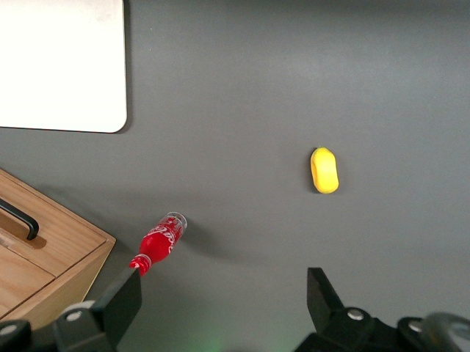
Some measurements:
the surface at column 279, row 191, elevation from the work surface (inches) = 0.0
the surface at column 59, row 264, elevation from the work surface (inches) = 5.6
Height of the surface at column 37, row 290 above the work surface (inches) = 8.0
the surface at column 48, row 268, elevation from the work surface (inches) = 6.3
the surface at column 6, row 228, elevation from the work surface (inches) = 5.3
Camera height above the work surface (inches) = 21.4
